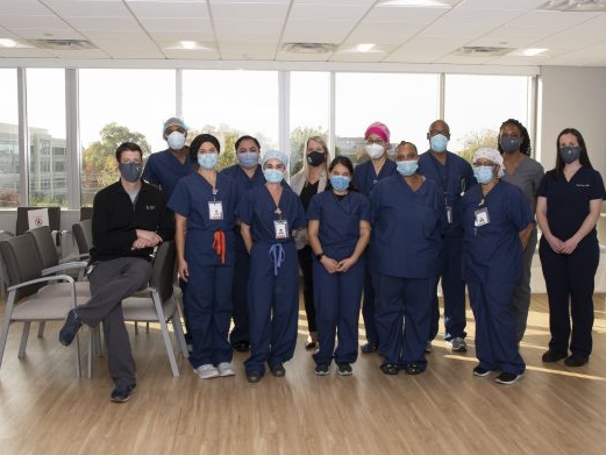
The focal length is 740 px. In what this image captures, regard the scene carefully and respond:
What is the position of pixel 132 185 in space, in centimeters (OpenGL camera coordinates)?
(-104, 25, -450)

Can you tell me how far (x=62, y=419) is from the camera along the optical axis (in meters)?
3.77

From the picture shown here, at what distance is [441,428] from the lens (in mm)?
3616

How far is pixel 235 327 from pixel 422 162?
1.75 meters

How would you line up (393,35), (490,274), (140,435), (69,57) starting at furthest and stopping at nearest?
(69,57) → (393,35) → (490,274) → (140,435)

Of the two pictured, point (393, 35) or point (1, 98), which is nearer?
point (393, 35)

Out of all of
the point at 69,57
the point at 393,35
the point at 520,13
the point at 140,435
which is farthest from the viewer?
the point at 69,57

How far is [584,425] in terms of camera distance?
3657 mm

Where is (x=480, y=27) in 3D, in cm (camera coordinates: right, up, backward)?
(157, 177, -651)

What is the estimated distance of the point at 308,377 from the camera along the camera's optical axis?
4521 millimetres

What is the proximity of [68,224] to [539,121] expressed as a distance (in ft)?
19.0

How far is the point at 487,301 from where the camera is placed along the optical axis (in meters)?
4.36

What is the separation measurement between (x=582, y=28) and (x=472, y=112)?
269 cm

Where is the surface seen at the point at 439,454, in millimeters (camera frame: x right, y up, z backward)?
(608, -1014, -3281)

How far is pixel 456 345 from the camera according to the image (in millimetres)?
5199

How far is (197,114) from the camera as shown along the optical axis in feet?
29.4

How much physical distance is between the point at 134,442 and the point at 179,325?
1508mm

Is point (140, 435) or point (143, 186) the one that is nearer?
point (140, 435)

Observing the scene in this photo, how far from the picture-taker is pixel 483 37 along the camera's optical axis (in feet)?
23.2

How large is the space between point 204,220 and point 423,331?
1.50m

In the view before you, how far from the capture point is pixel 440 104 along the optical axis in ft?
29.9

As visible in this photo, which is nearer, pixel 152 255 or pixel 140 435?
pixel 140 435

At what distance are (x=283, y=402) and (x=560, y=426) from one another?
4.74ft
